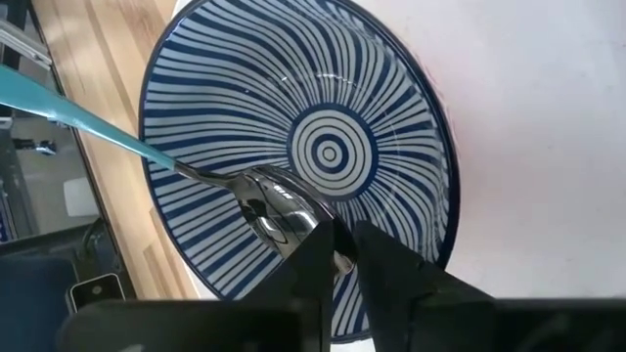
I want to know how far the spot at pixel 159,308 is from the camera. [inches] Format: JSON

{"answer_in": 1.4}

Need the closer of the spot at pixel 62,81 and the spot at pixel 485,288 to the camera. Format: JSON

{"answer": "spot at pixel 485,288"}

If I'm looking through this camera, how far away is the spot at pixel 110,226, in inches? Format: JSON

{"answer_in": 14.5}

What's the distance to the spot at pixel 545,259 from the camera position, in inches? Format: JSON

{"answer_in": 4.4}

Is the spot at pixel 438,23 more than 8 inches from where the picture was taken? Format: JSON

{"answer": false}

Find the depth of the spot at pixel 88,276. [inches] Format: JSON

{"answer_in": 13.2}

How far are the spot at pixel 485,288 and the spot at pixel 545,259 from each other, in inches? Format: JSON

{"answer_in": 1.0}

